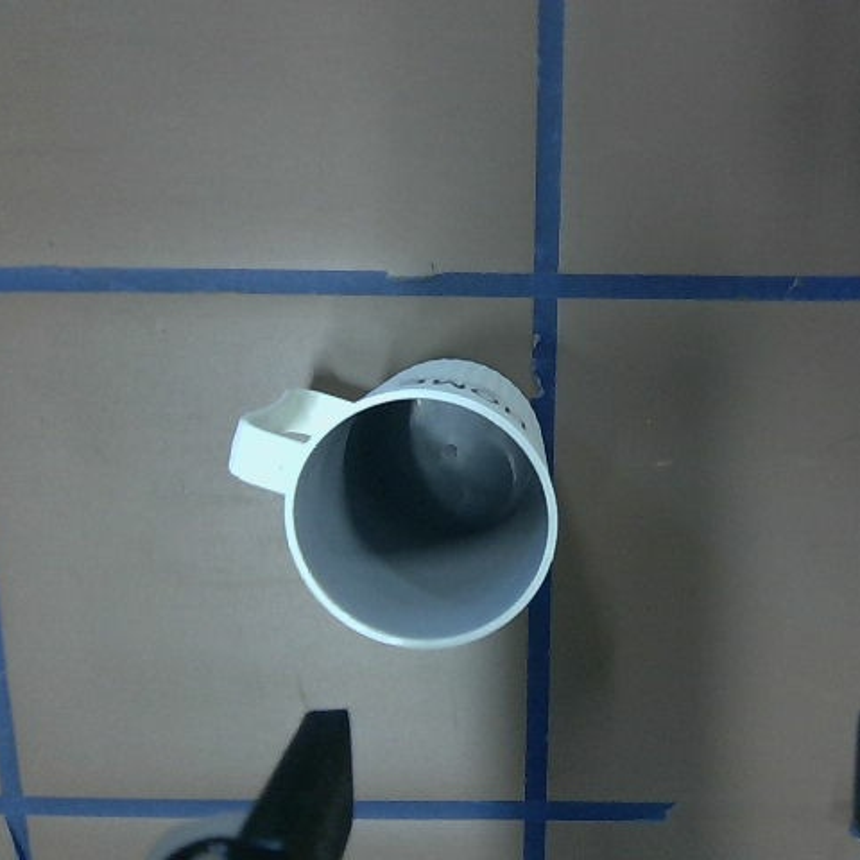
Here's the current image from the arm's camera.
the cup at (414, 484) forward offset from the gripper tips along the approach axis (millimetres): 192
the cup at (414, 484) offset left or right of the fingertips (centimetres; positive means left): +6.4
